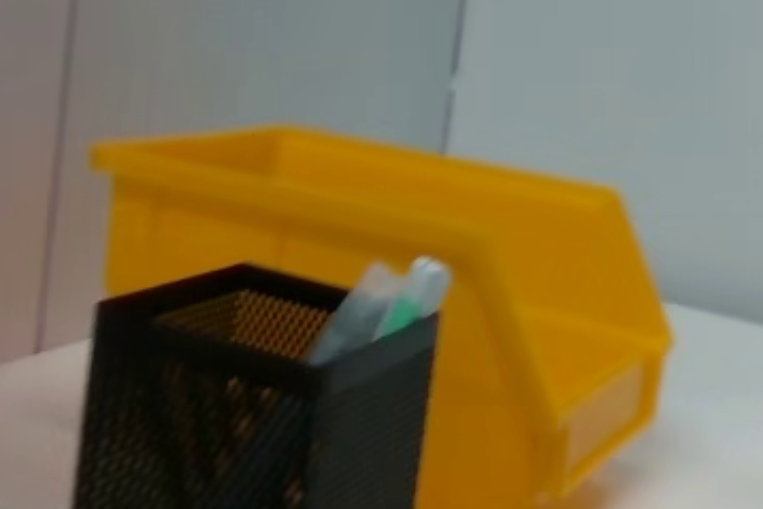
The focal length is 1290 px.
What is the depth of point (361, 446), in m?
0.347
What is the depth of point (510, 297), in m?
0.455
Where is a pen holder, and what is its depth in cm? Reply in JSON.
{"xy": [246, 467], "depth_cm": 33.1}
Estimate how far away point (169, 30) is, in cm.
69.2
